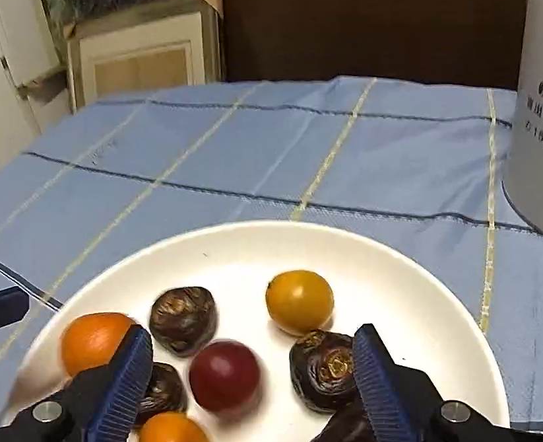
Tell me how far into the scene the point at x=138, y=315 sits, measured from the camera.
24.5 cm
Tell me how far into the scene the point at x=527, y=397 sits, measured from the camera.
17.4 cm
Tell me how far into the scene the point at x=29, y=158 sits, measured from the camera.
50.8 cm
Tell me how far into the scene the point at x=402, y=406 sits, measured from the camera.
8.0 cm
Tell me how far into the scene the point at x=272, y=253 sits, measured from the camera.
26.0 cm
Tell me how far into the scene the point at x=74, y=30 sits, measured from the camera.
122.2 cm
